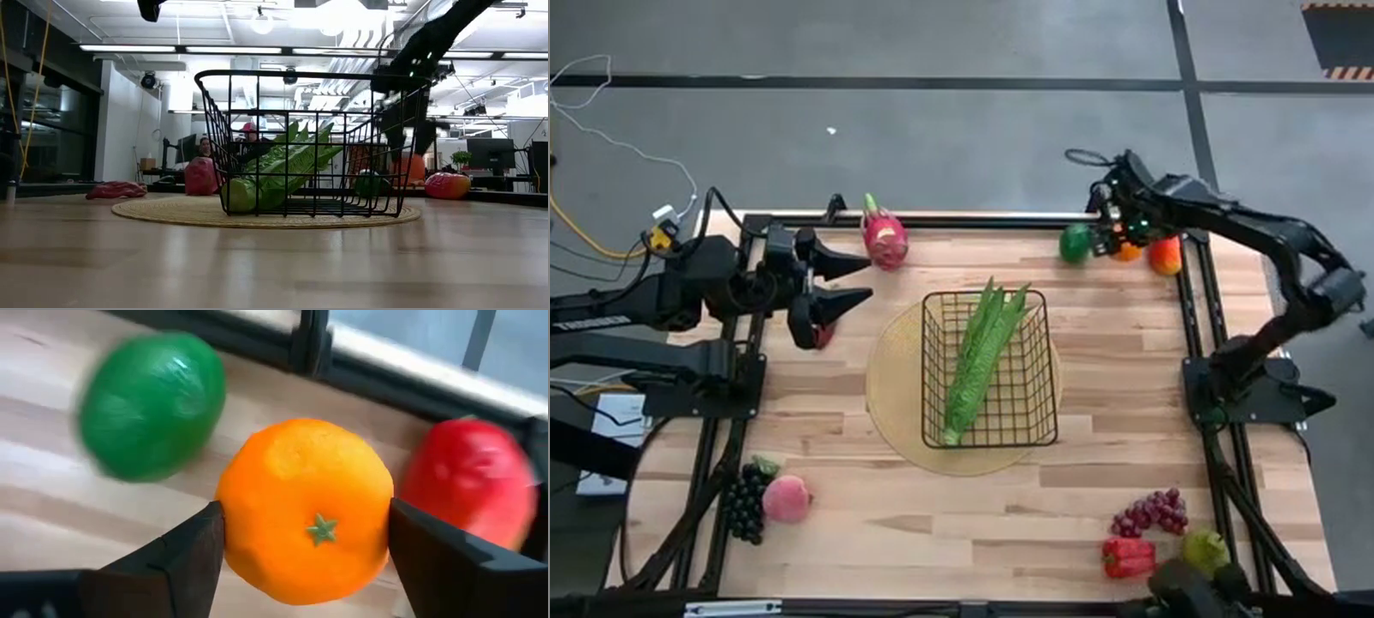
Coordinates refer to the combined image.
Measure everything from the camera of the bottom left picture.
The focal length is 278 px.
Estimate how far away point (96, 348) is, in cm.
18.7
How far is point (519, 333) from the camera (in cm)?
21.1
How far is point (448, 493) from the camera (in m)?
0.168
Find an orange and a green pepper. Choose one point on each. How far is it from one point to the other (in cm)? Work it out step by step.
Orange: at (304, 511), depth ~ 9.4 cm
Green pepper: at (151, 404), depth ~ 13.2 cm
Gap across the image ~ 8.3 cm
Depth gap = 13.2 - 9.4 = 3.8 cm
Distance = sqrt(gap across the image**2 + depth gap**2) = sqrt(8.3**2 + 3.8**2) = 9.1 cm
